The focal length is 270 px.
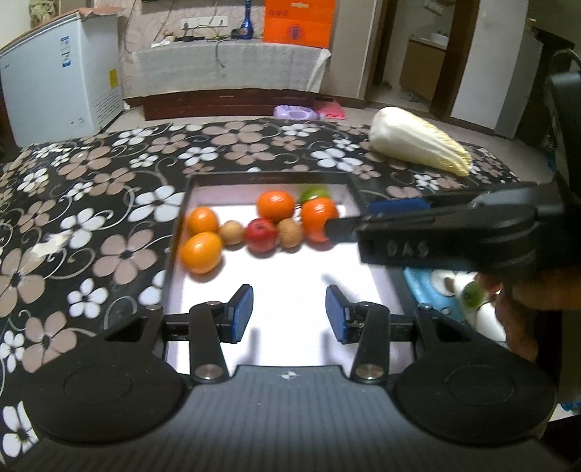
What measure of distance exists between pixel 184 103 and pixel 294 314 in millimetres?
1733

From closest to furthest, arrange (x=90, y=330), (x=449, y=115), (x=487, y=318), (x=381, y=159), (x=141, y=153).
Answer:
(x=90, y=330)
(x=487, y=318)
(x=141, y=153)
(x=381, y=159)
(x=449, y=115)

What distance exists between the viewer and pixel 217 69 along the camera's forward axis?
4.634ft

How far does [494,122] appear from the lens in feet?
7.644

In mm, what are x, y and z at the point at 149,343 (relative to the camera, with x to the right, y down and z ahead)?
(-41, 34, 67)

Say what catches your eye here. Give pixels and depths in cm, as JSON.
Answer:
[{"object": "red apple", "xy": [260, 234], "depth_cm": 23.4}, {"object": "tray", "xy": [268, 178], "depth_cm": 28.5}]

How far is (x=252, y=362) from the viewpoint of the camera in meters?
0.176

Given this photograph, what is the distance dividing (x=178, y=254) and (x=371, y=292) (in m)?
0.169

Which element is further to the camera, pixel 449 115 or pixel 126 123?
pixel 449 115

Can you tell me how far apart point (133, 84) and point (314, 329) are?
7.351ft

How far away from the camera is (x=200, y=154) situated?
384 mm

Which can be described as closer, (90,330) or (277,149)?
(90,330)

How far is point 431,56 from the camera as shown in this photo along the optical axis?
7.579 feet

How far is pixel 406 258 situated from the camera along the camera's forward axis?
0.341ft

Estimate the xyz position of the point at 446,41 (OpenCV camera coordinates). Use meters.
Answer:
(1.709, -2.047, 2.075)

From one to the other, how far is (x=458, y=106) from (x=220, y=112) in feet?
7.538

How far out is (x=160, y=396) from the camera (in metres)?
0.047

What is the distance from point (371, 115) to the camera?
2019 mm
